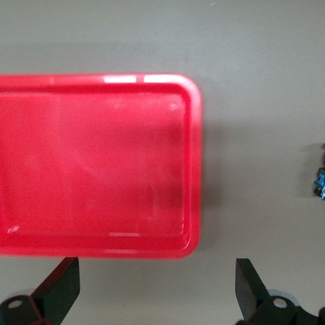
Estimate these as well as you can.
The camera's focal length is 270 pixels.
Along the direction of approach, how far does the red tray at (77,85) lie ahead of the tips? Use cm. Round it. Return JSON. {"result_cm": 19}
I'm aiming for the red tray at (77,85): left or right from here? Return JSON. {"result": "left"}
